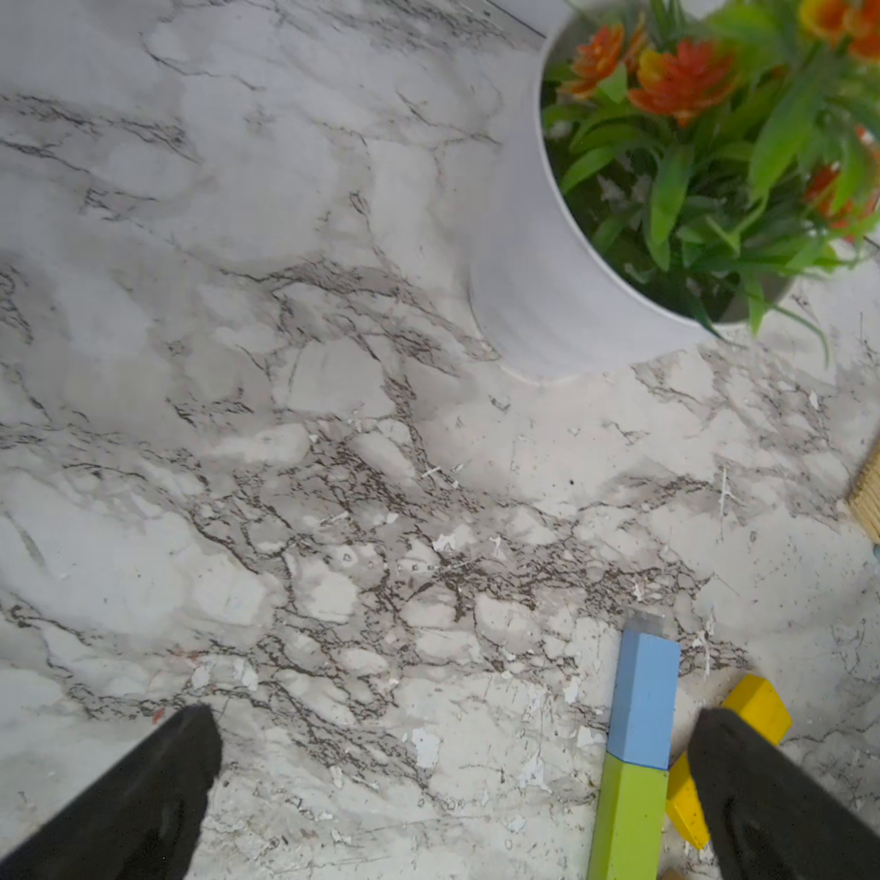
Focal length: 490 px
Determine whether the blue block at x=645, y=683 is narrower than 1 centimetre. Nope.
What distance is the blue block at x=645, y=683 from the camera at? ~10.4 inches.
